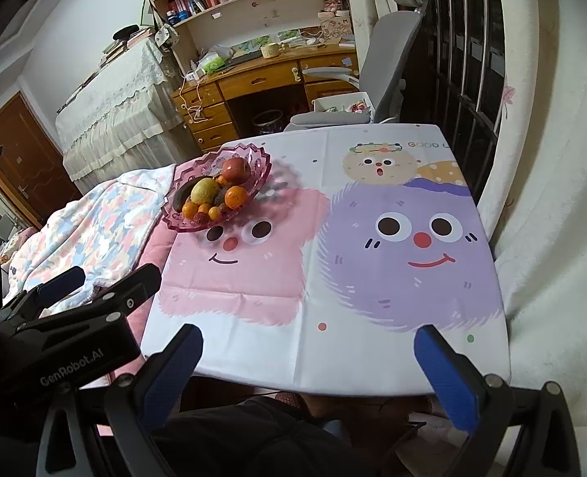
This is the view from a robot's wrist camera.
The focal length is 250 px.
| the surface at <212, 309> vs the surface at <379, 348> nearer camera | the surface at <379, 348> |
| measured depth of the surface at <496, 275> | 12.6 in |
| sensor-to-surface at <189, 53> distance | 54.1 in |
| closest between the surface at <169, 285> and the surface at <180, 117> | the surface at <169, 285> |
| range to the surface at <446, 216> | 16.3 in |
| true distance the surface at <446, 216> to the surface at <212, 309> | 18.6 in |
